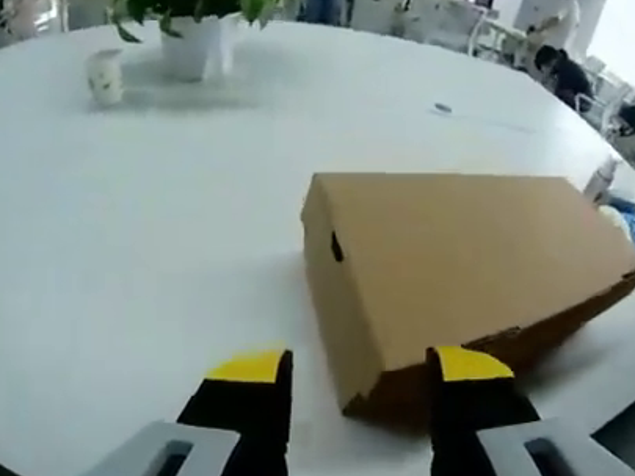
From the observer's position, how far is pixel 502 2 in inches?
164.96

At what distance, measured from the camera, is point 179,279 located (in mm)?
267

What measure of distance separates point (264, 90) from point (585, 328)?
59.4 cm

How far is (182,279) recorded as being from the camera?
10.51 inches

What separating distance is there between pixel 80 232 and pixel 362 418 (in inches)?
12.17

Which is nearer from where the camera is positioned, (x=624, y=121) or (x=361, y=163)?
(x=361, y=163)

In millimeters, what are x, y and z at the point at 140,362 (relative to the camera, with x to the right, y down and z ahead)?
(-134, 95, 212)

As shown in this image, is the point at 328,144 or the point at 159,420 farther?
the point at 328,144

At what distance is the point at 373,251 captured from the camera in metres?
0.195

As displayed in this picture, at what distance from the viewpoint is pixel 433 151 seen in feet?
1.528

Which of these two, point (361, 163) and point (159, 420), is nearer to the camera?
point (159, 420)

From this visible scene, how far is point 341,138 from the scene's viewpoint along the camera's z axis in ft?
1.474

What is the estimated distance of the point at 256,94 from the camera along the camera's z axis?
0.512 m

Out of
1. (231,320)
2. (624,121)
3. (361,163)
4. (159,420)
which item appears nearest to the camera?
(159,420)

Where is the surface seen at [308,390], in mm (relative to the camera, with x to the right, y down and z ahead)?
(-9, 110, 222)

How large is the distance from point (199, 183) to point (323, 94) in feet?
1.011

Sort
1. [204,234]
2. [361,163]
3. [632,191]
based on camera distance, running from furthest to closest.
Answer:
1. [632,191]
2. [361,163]
3. [204,234]

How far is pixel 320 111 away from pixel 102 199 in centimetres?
34.7

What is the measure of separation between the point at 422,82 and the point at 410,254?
644mm

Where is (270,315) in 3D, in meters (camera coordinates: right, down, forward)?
(-0.038, 0.062, 0.258)

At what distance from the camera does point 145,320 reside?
236 mm

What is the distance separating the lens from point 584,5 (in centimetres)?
306.4

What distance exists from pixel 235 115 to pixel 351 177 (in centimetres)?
29.8
